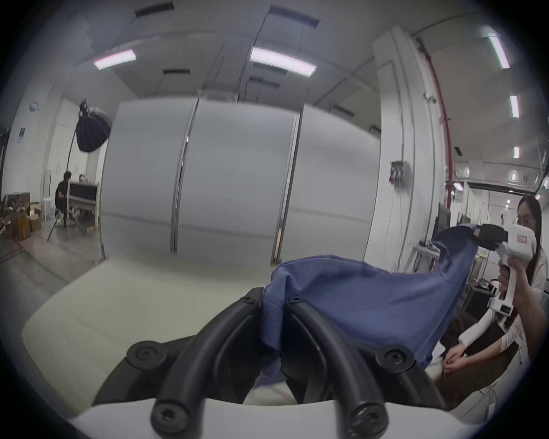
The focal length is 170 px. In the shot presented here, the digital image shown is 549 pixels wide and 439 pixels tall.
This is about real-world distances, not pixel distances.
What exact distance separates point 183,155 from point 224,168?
415mm

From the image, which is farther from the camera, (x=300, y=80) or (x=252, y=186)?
(x=300, y=80)

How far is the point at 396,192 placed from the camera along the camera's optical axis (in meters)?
2.17

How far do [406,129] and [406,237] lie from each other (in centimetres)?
176.0

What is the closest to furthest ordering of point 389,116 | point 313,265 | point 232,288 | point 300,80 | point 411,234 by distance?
point 313,265 → point 232,288 → point 411,234 → point 389,116 → point 300,80

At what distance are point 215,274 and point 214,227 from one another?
0.65 meters

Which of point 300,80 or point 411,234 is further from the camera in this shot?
point 300,80

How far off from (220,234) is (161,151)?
0.98m

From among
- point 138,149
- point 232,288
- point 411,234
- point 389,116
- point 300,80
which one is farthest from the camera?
point 300,80

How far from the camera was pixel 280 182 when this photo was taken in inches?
61.89

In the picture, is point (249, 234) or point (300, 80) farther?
point (300, 80)

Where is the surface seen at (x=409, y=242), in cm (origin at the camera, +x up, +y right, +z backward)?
(-34.1, 197.2, -191.4)

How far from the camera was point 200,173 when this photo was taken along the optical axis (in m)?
1.38

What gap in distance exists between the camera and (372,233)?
101.07 inches

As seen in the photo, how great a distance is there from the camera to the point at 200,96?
3.36m

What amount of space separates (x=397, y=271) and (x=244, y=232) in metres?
2.28

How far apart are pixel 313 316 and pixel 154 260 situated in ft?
3.75

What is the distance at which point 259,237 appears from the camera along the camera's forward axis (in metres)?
1.61

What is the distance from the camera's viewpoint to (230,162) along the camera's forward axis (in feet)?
4.70

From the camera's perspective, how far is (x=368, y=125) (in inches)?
267.84

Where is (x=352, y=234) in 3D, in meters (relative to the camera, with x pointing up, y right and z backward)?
(-0.188, 0.941, -1.878)

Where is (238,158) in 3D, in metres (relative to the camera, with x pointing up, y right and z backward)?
(0.559, -0.330, -1.441)

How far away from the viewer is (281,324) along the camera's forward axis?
90 mm
